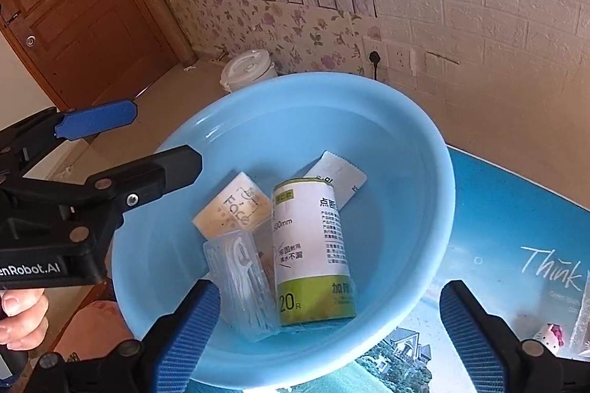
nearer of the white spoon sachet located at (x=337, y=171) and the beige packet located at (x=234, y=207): beige packet
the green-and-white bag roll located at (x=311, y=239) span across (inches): 1.7
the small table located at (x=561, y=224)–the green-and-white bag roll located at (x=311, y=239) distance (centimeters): 23.1
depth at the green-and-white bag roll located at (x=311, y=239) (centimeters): 18.7
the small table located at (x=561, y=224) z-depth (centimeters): 23.4
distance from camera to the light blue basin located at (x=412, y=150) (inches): 8.5
